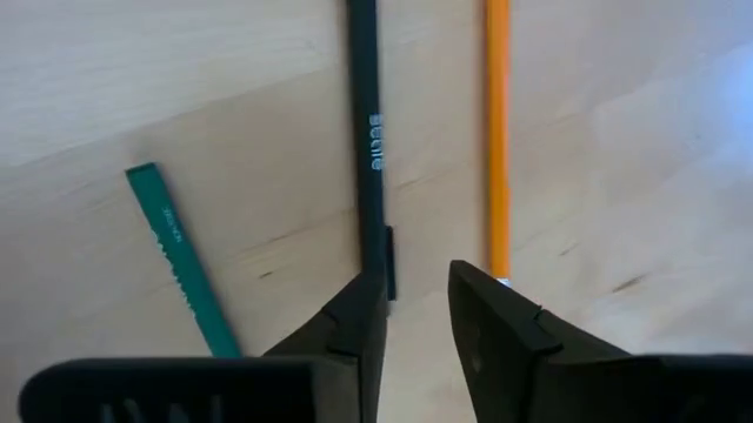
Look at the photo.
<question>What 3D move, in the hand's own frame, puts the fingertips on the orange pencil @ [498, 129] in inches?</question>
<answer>1.4 inches right, 1.4 inches up, 2.1 inches forward</answer>
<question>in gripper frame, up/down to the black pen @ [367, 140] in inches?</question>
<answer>1.4 inches up</answer>
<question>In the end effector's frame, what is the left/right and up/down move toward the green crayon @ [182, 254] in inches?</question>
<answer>2.7 inches left, 0.2 inches up</answer>
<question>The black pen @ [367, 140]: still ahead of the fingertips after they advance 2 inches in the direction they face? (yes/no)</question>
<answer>no</answer>
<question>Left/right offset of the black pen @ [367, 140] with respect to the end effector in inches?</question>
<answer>0.6 inches left</answer>
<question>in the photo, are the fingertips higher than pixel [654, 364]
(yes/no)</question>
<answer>yes</answer>
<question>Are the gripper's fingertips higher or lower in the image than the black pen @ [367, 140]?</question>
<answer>lower</answer>
